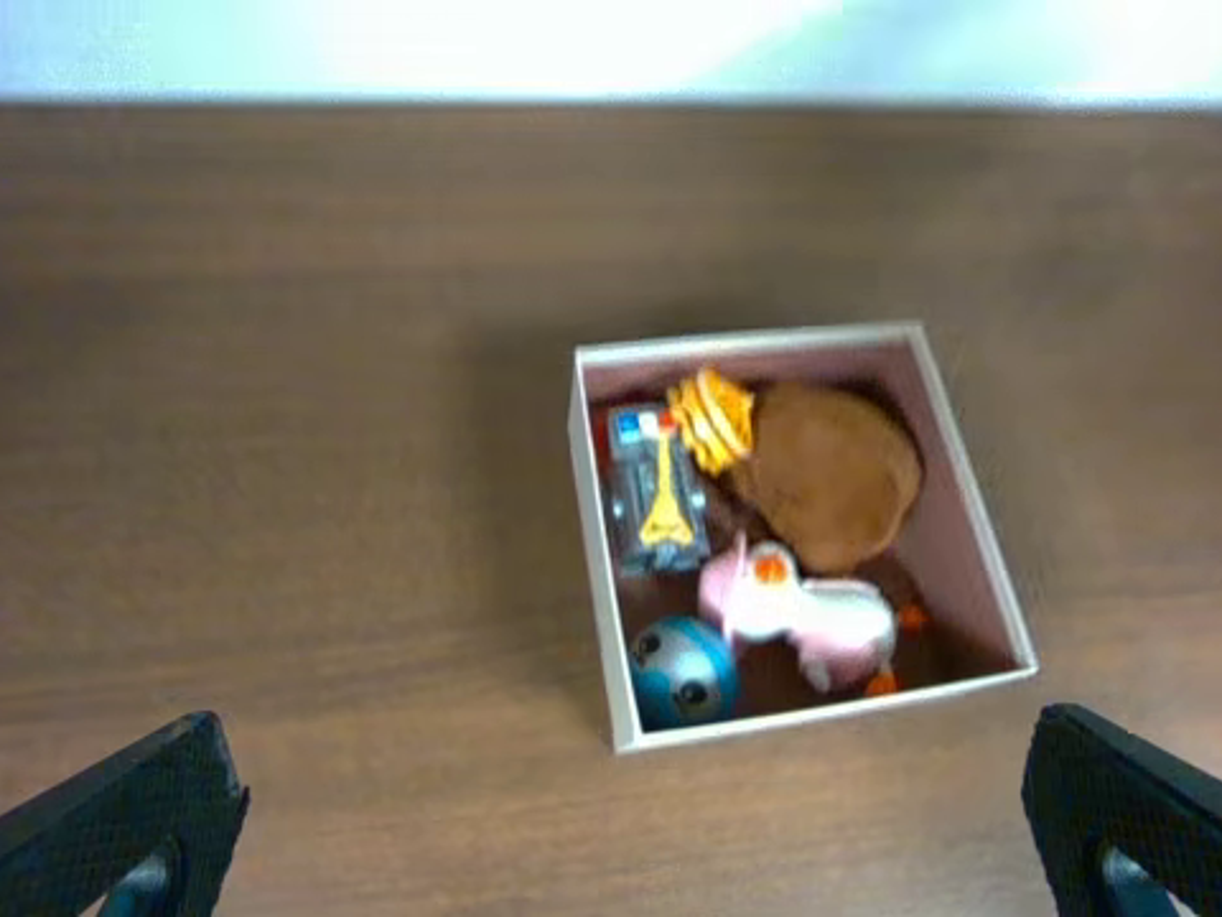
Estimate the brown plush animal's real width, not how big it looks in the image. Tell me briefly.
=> 103 mm
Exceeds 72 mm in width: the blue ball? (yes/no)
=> no
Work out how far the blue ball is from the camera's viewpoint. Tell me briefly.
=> Close to 392 mm.
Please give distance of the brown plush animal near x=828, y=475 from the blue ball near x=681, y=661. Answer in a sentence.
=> That's roughly 121 mm.
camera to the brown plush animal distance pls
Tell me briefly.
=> Depth: 424 mm.
